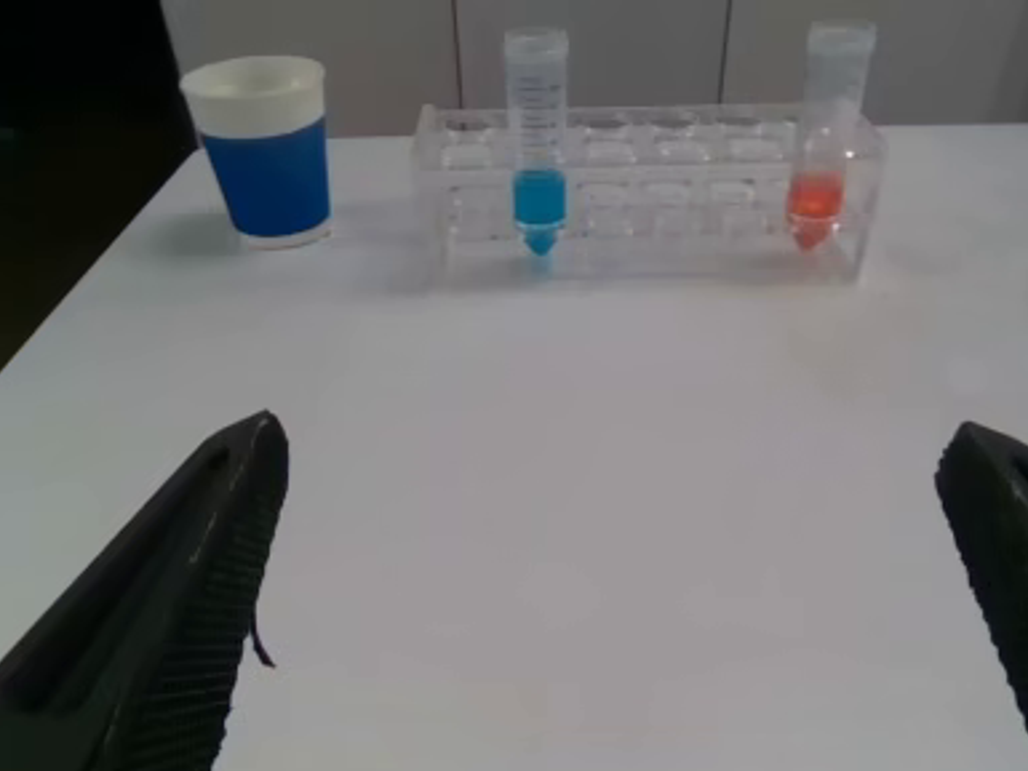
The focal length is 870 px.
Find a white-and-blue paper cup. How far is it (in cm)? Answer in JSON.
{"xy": [254, 94], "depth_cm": 44.9}
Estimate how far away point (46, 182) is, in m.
2.614
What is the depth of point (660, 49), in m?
1.283
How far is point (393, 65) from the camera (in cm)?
126.0
